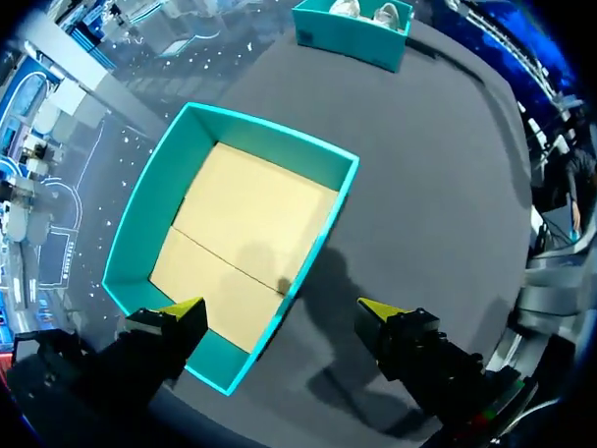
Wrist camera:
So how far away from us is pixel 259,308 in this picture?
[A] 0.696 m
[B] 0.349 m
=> [B]
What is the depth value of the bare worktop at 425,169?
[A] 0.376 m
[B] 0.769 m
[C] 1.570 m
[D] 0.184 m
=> [A]
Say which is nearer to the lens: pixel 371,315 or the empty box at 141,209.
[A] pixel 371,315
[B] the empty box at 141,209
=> [A]
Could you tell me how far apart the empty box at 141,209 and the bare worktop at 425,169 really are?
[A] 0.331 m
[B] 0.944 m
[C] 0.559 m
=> [C]
